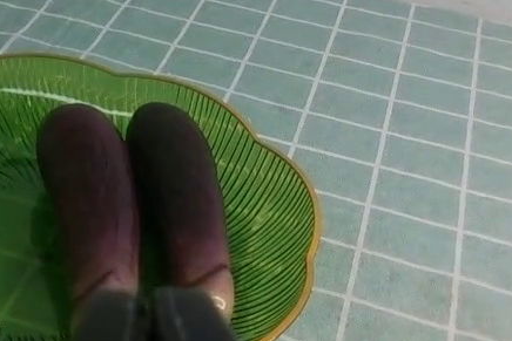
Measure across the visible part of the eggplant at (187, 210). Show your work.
Physical span ≈ 3.7 cm
Edge pixels: (146, 219), (223, 204)
Span in pixels = √((223 - 146)² + (219 - 204)²) = 78 px
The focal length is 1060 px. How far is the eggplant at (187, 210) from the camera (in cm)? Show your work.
Distance = focal length · physical span / span in pixels = 1060 · 3.7 / 78 = 50.3 cm
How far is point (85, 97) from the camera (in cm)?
58.4
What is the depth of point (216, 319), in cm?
10.7
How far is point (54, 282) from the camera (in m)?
0.50
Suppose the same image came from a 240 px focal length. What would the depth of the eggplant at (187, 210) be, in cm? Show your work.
Distance = focal length · physical span / span in pixels = 240 · 3.7 / 78 = 11.4 cm
